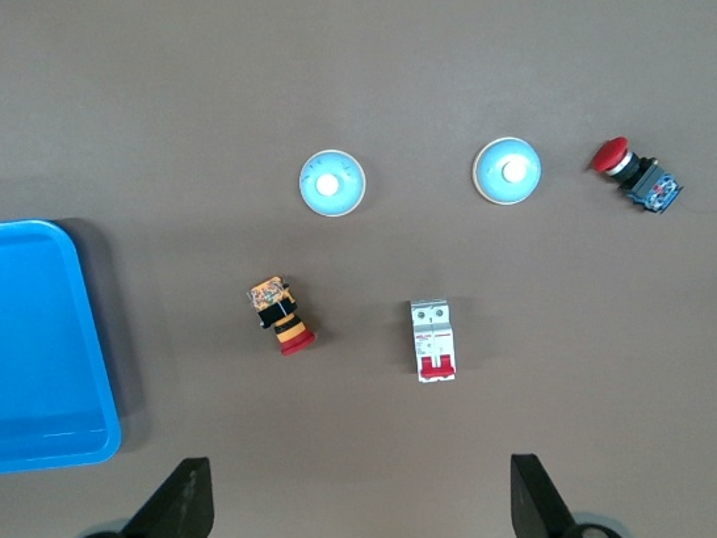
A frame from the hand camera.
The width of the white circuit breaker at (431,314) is 0.034 m.
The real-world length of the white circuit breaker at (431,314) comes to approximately 0.076 m.
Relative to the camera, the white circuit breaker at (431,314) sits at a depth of 0.488 m.
